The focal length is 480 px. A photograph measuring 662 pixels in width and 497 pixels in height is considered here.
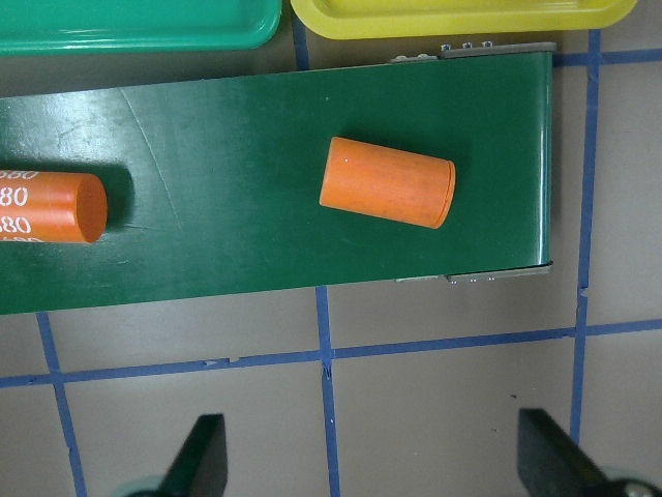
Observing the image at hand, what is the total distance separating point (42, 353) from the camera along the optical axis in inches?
16.91

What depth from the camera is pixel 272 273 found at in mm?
351

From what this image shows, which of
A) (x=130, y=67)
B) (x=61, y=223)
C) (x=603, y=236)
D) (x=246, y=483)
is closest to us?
(x=61, y=223)

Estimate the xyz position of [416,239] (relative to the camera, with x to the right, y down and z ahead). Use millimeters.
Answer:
(61, -6, 352)

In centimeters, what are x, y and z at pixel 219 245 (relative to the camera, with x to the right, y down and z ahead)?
(-8.1, -0.2, 34.5)

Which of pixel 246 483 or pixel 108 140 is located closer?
pixel 108 140

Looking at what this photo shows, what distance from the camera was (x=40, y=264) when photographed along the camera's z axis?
34.5cm

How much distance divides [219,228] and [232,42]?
13.8 cm

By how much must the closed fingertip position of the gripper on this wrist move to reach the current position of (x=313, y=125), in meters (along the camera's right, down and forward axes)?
(-0.025, -0.142, 0.172)

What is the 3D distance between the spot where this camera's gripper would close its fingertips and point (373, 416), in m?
0.317

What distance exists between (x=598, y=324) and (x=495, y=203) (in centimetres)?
19.3

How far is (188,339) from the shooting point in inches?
17.01

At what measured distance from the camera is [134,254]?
0.345m

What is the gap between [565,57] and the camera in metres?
0.390

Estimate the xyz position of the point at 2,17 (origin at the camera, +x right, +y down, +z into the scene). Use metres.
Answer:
(-0.253, -0.177, 0.364)

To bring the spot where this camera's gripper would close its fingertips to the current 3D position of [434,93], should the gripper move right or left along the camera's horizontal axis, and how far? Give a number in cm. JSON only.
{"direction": "right", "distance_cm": 5.8}

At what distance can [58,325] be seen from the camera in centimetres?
42.4

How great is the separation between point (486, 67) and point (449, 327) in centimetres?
22.6

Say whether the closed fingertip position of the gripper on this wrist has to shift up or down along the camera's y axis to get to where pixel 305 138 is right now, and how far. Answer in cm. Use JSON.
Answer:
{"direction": "up", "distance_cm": 13.4}

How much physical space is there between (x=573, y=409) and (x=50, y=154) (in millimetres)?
501

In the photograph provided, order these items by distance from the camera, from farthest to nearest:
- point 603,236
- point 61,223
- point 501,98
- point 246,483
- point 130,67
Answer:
point 246,483 → point 603,236 → point 130,67 → point 501,98 → point 61,223

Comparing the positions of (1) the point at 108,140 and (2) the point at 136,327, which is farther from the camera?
(2) the point at 136,327

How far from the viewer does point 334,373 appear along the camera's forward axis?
17.58 inches

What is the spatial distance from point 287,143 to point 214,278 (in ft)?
0.360

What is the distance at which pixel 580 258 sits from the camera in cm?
43.1

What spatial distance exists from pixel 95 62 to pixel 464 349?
0.397 meters

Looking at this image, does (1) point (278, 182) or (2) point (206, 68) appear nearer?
(1) point (278, 182)
